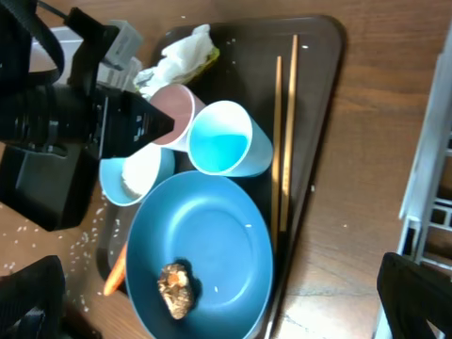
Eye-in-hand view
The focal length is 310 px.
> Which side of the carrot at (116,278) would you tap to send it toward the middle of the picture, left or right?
left
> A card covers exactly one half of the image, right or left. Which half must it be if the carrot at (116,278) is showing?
right
